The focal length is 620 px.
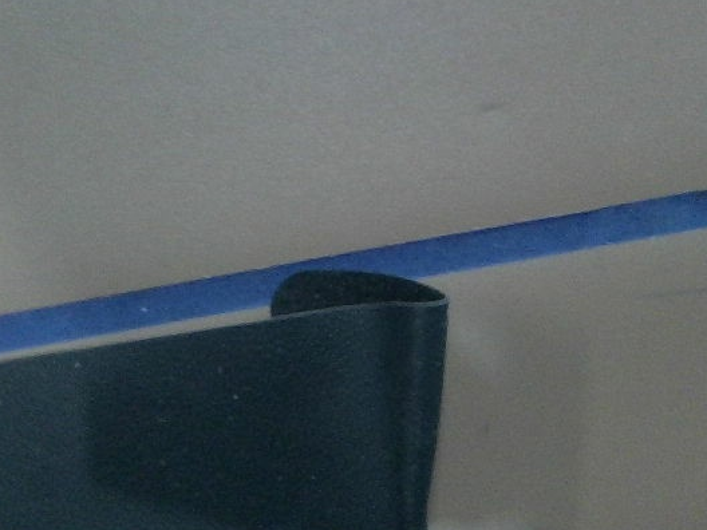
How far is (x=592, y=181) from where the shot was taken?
6.45 inches

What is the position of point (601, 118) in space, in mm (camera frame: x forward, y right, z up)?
(162, 65, 39)

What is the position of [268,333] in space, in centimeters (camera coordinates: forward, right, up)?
(15.5, -2.1, -1.7)

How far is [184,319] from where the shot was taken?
169 millimetres

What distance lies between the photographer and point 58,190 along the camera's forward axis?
0.164 meters

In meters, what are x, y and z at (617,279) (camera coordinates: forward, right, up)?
(0.167, 0.071, -0.004)

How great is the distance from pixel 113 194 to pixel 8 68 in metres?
0.042

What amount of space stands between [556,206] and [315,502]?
99mm

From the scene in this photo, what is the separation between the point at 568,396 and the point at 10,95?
16.9 centimetres

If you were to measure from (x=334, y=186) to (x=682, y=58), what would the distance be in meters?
0.097

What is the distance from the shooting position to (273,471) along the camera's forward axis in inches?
6.20

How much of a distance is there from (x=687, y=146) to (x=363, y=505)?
127 millimetres

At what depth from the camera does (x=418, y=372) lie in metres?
0.163

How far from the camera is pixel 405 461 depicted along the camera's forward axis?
0.164 meters

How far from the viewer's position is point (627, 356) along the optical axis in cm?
17.0

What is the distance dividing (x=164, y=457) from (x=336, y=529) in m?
0.047

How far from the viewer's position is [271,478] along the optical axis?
0.517ft

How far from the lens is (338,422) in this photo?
158 mm
